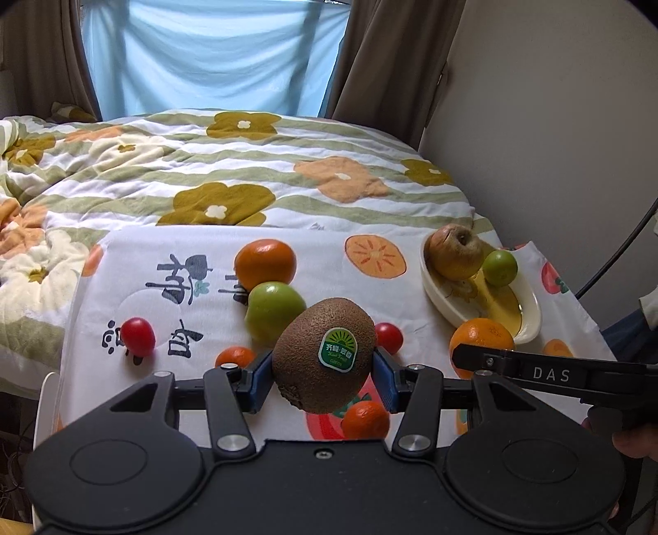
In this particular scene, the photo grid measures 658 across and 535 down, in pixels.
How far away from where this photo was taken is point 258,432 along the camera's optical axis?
0.219m

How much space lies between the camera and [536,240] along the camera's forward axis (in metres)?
0.898

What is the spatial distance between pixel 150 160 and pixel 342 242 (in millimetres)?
758

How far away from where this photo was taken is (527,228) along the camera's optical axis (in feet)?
3.046

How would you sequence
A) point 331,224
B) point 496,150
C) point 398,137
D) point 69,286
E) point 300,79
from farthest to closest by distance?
point 398,137 → point 300,79 → point 496,150 → point 331,224 → point 69,286

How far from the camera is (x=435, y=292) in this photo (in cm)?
32.5

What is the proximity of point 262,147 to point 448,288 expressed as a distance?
2.706 feet

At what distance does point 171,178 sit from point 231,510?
2.909ft

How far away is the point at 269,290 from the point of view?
25.5cm

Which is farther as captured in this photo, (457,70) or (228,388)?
(457,70)

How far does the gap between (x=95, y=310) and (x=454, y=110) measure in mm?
1533

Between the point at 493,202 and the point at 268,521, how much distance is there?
4.284 feet

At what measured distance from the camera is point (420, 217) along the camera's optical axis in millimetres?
862

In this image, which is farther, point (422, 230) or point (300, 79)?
point (300, 79)

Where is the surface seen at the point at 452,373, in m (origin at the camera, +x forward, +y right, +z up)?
(0.295, 0.136, -0.094)

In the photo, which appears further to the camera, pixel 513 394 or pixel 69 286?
pixel 69 286

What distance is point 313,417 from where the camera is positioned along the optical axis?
0.783ft

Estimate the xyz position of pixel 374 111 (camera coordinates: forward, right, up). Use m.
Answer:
(1.379, 0.259, 0.887)

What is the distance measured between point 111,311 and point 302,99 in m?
1.546

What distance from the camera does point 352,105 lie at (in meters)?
1.340

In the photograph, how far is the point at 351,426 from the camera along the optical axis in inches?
8.41

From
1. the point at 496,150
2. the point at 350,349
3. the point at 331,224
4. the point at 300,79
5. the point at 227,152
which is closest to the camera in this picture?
the point at 350,349

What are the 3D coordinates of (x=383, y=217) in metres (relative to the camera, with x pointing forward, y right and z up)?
(0.819, 0.163, 0.187)
